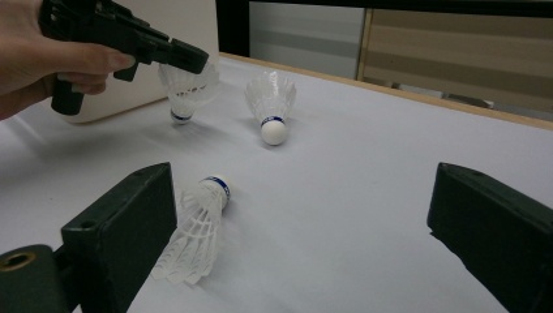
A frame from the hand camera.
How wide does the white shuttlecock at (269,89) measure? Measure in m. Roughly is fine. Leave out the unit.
0.05
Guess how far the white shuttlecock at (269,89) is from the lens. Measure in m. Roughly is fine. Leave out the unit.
0.31
